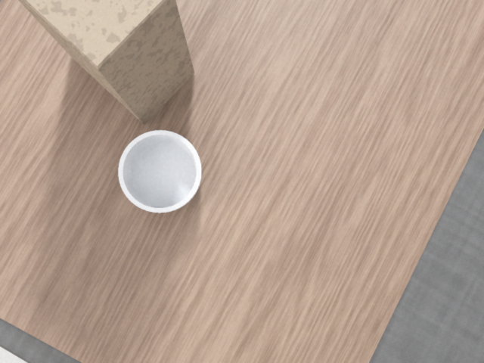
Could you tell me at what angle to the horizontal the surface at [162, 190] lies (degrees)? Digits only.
0

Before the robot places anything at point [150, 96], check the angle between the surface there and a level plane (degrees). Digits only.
90

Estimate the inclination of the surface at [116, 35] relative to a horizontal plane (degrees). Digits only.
0

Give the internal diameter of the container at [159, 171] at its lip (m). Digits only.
0.040

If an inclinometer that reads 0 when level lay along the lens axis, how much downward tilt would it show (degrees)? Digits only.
84

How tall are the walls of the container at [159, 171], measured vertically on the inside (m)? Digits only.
0.016

